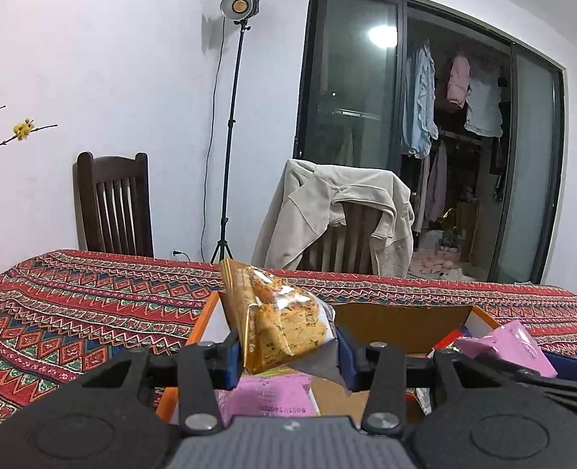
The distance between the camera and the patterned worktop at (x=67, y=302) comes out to 0.37 m.
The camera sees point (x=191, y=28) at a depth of 1.26 m.
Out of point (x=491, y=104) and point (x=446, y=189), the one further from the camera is point (x=446, y=189).
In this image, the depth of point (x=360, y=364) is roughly 0.10 m.
